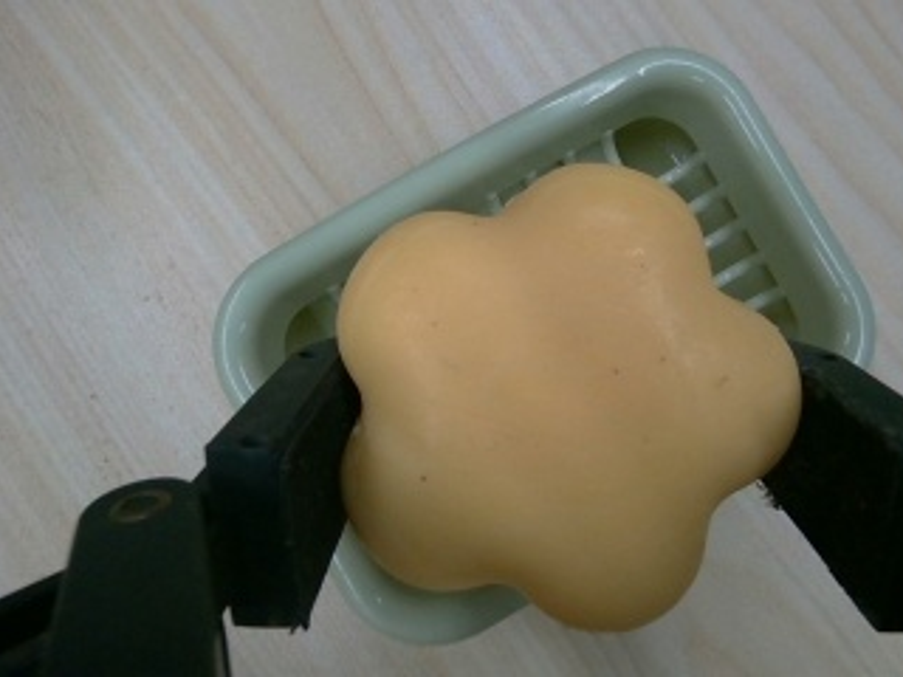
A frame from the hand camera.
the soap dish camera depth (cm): 13.6
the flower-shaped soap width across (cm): 5.6
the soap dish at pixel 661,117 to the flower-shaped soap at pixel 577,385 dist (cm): 8.7
